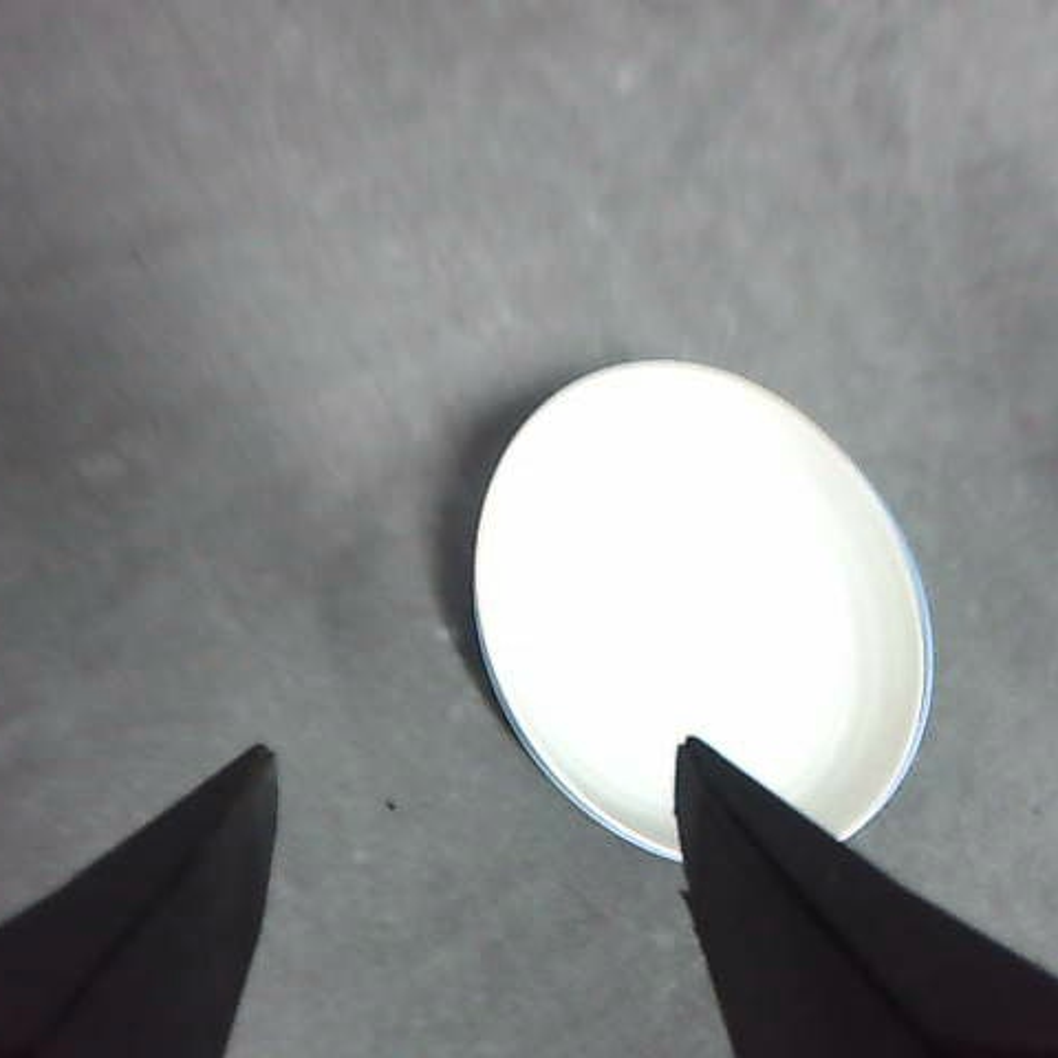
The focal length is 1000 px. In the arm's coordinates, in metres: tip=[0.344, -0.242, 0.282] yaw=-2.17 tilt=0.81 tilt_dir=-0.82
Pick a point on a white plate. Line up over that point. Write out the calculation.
White plate: pixel (697, 596)
Going straight down, the gripper lands at: (322, 913)
Error right in the picture ~ 0.154 m
Error up in the picture ~ 0.129 m
Picture right, in the arm's axes = (cos(yaw), sin(yaw)) = (cos(-2.17), sin(-2.17)) = (-0.564, -0.826)
Picture up, in the arm's axes = (-sin(yaw), cos(yaw)) = (0.826, -0.564)
Move = error right * picture right + error up * picture up = 0.154 * (-0.564, -0.826) + 0.129 * (0.826, -0.564) = (0.020, -0.200) m
New position = tip + move = (0.344, -0.242) + (0.020, -0.200) = (0.364, -0.442) m
Length of the move = sqrt(0.020**2 + (-0.200)**2) = 0.201 m
Lined up before moving (within 0.02 m)? 0.201 >= 0.02, so no
